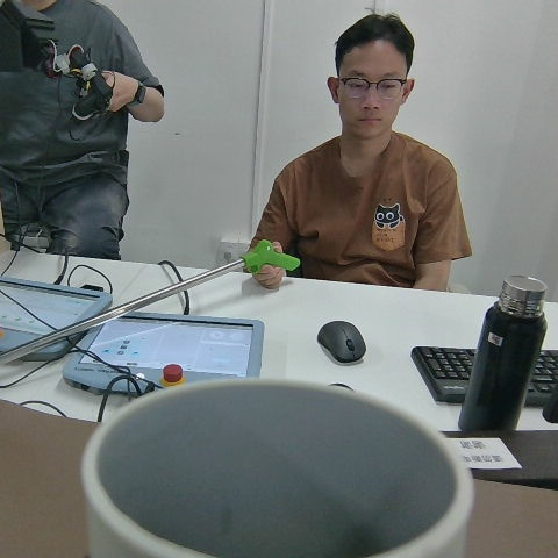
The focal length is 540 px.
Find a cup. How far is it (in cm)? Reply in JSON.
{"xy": [230, 467], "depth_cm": 15.5}
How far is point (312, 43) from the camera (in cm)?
215.3
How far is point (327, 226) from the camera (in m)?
1.386
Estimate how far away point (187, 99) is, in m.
2.320
